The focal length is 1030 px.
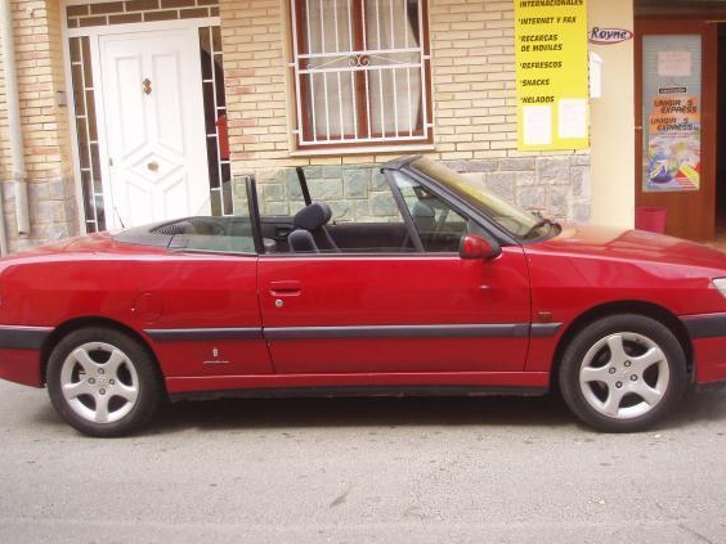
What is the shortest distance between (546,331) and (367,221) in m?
1.23

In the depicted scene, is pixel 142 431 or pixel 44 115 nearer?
pixel 142 431

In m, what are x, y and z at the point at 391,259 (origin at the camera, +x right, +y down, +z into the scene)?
(0.16, -0.07, 5.59)

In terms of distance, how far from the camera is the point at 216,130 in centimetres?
1030

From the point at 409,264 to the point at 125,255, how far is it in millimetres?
1624

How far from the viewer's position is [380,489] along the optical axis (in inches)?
194

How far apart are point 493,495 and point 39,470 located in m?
2.43

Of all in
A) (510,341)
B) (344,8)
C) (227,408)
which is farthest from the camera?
(344,8)

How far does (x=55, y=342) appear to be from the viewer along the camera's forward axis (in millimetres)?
5925

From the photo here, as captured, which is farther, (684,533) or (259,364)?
(259,364)

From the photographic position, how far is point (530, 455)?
532 cm

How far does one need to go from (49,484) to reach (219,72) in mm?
5787

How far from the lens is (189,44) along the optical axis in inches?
400

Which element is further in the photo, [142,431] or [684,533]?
[142,431]

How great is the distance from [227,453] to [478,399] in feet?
5.36

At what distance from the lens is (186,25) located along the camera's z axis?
33.2 ft

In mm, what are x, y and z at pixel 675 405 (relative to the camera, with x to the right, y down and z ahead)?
(1692, 726, 5597)

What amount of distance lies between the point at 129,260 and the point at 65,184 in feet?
15.6

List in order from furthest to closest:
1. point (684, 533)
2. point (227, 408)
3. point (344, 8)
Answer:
1. point (344, 8)
2. point (227, 408)
3. point (684, 533)

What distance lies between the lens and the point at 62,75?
33.9ft

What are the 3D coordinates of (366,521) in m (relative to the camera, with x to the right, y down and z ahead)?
(0.01, 1.10, 4.54)

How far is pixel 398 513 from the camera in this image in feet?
15.1

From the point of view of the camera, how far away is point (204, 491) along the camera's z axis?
16.4ft
